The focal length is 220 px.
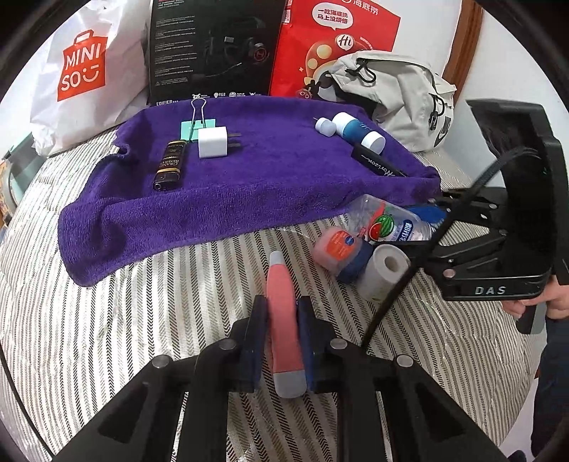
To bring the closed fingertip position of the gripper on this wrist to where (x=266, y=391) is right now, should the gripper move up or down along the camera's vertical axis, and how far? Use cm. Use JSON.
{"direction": "down", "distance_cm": 4.2}

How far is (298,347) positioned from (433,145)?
44.0 centimetres

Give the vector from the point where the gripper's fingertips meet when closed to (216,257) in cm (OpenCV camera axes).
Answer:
(-4.3, -2.7, 1.2)

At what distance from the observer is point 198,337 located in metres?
0.110

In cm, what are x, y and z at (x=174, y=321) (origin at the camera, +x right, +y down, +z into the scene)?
(-6.2, 4.4, 11.2)

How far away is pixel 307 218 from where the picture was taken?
16.7 centimetres

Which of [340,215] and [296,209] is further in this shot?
[340,215]

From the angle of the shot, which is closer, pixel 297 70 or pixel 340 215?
pixel 340 215

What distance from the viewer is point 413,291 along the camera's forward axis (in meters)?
0.149

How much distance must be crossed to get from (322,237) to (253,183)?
0.058 metres

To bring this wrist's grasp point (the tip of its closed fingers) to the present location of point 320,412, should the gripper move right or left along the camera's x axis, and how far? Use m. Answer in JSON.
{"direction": "right", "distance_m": 0.022}

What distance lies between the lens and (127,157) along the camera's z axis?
14.1cm

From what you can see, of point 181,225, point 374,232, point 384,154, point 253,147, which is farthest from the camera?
point 384,154

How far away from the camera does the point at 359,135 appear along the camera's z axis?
0.803 feet

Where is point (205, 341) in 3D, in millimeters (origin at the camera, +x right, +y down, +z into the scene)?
(-42, 53, 109)

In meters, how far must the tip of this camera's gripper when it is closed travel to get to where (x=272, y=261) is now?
0.027

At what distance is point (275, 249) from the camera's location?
153 millimetres

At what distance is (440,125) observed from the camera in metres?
0.283

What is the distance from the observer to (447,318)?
13.7 cm

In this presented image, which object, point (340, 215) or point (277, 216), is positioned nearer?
point (277, 216)

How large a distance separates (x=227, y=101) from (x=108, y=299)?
0.271 m

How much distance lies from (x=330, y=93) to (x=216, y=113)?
22.1cm

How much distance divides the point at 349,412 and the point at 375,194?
0.169 m

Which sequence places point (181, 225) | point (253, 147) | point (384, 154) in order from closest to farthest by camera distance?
point (181, 225) → point (253, 147) → point (384, 154)

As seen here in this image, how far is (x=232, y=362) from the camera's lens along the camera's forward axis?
0.071 meters

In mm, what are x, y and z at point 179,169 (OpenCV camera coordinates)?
(-92, -69, 173)

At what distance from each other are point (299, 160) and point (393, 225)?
0.401 feet
